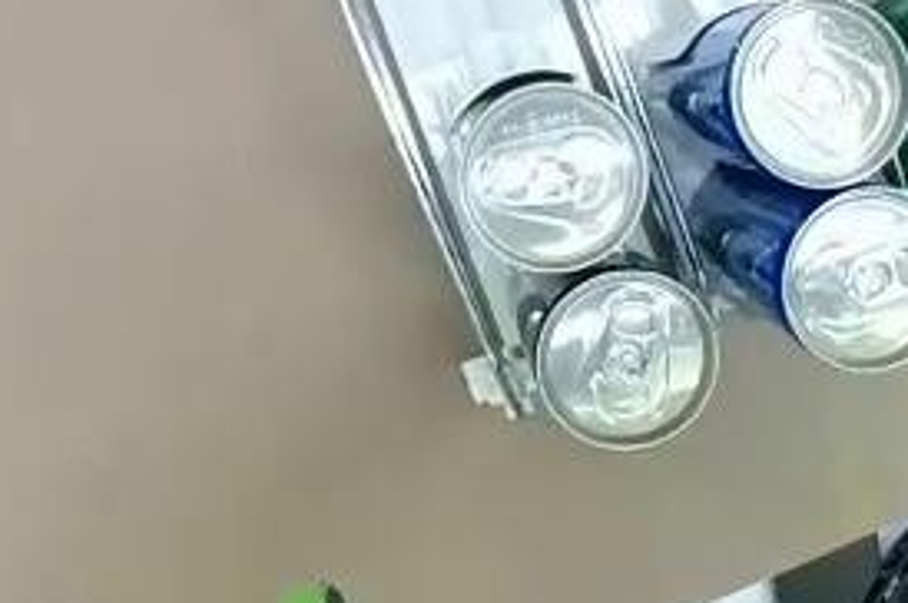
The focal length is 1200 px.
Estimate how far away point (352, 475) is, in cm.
45.6
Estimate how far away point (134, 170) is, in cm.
42.8
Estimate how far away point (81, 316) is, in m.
0.433
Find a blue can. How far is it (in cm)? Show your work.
Position in the image: (850, 266)
Edges: (808, 350), (830, 193)
Apparent size = sqrt((830 - 808)^2 + (350 - 193)^2) = 159 px
True size: about 4.3 cm
Distance from the camera = focal length * true size / apparent size = 1200 * 4.3 / 159 = 32.5 cm
